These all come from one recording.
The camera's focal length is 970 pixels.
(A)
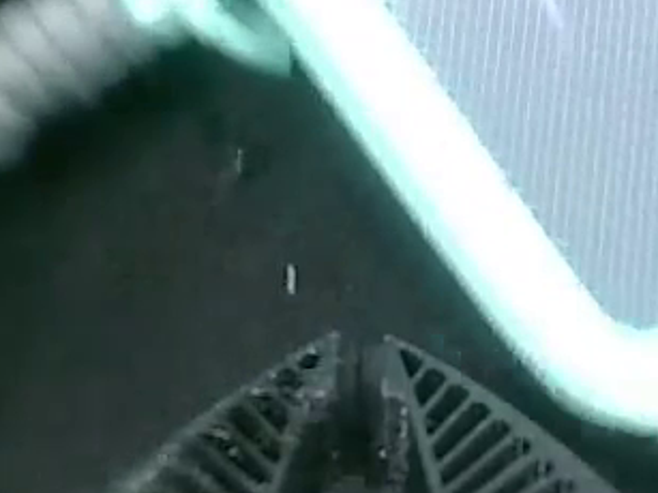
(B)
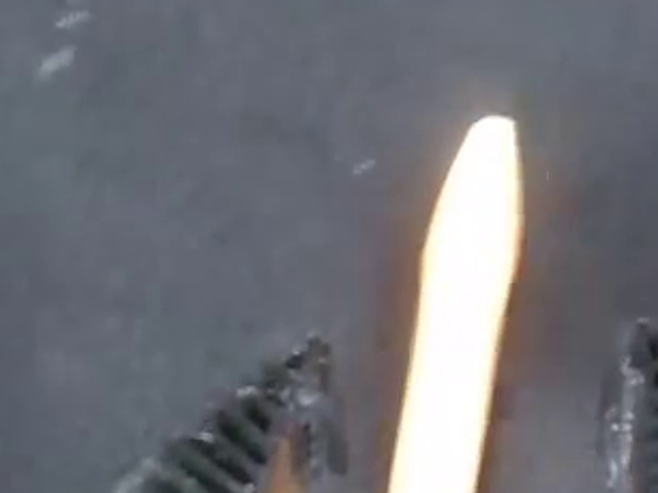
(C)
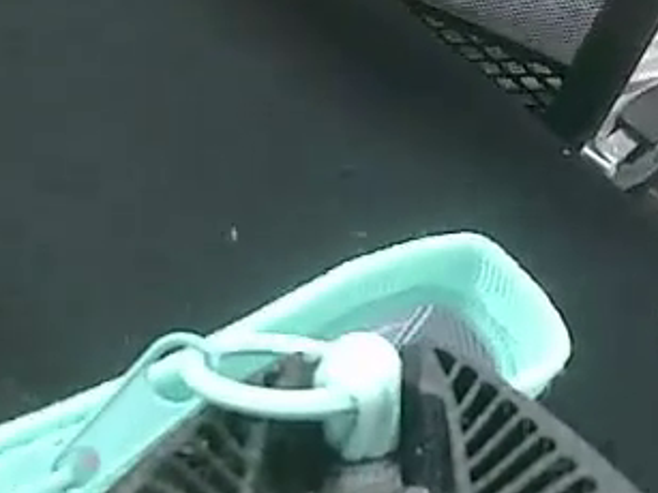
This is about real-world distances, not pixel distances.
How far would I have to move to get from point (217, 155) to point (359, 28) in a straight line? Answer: 12.8 centimetres
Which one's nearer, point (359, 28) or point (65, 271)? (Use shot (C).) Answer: Point (65, 271)
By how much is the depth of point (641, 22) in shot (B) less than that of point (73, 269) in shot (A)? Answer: 3.5 centimetres
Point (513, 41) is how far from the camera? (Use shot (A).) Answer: 15.5 centimetres
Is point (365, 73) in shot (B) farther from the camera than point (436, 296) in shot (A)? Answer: Nope
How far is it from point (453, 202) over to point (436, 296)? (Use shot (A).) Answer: 1.8 centimetres
